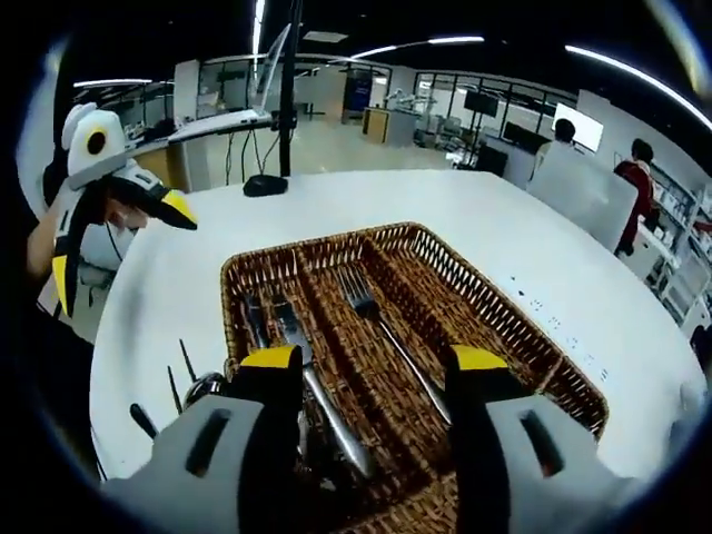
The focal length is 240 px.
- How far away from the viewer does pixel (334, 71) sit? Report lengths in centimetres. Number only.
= 455.2
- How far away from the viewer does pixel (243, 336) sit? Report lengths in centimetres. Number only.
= 18.9
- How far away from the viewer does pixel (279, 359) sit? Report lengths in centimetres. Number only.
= 9.1
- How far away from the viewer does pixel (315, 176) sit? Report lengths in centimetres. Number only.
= 55.5
